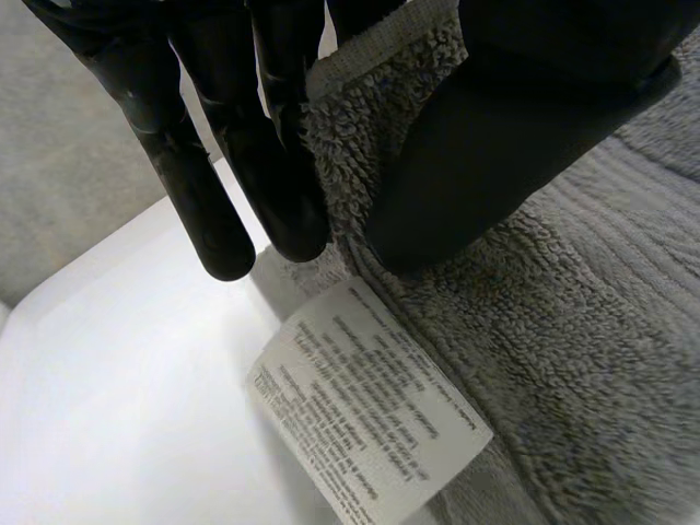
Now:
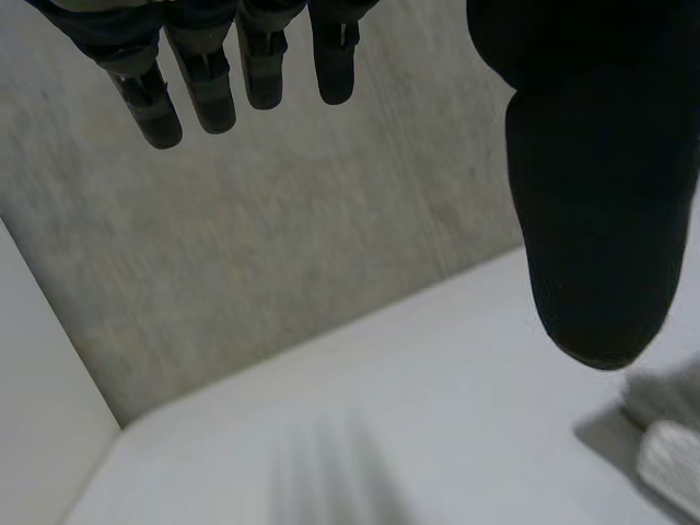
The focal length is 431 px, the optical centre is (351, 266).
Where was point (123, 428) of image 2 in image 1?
[13, 308]
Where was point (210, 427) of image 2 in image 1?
[112, 270]
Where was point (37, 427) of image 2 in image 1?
out of view
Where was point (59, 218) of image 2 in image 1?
out of view
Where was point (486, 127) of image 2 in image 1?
out of view
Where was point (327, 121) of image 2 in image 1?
out of view
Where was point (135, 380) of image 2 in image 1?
[5, 254]
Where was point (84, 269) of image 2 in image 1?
out of view
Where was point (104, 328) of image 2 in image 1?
out of view
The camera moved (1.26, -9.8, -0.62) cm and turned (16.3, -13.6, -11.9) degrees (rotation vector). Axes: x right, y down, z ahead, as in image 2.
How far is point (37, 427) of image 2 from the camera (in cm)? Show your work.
Match in image 1: out of view, so can't triangulate
Depth by eye ≈ 48.8 cm
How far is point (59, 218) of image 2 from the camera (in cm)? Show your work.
Match in image 1: out of view, so can't triangulate
Depth by eye ≈ 60.2 cm
